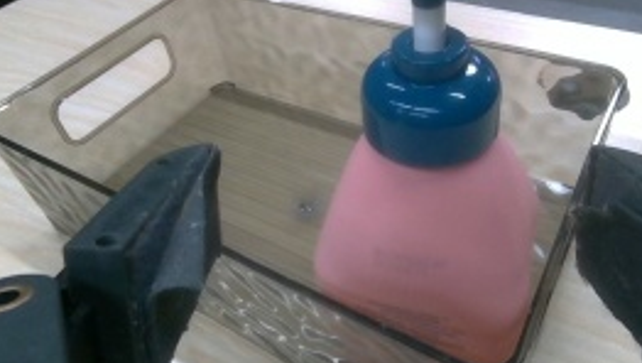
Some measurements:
sensor-to-bottle located at (432,239) distance (centimeters):
14.7
farther one between the spot at (224,145) and the bin wall located at (260,305):
spot at (224,145)
estimated depth of the spot at (155,11) (centimeters):
31.9
closest to lens, the spot at (248,302) or the spot at (234,40):
spot at (248,302)
